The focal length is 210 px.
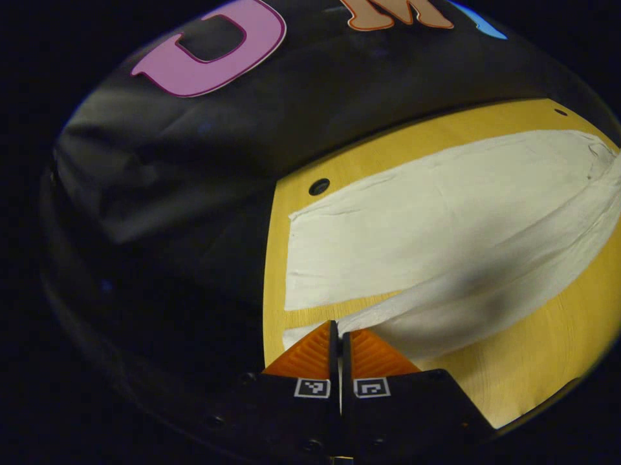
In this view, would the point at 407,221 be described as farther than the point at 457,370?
Yes

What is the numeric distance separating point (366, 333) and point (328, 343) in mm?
24

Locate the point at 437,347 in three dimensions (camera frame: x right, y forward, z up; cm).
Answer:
(9.2, 11.1, -10.0)

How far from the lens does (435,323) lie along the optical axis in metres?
0.117

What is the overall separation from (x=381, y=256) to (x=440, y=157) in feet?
0.480

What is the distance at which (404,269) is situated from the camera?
0.539 feet

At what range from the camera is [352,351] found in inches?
3.54

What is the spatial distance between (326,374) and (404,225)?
163 mm

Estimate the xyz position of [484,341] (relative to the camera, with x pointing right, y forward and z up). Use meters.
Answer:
(0.128, 0.093, -0.096)

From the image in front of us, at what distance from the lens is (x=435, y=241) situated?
157mm

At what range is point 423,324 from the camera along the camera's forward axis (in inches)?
4.74

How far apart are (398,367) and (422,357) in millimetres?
75

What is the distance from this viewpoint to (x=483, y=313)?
100mm

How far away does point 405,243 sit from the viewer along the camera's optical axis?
175 mm

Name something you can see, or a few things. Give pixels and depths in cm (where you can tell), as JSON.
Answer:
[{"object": "table", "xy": [546, 361]}, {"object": "trousers", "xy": [443, 213], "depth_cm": 16.3}]

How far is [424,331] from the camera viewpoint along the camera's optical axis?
118 millimetres

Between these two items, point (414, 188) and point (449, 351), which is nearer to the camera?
point (449, 351)
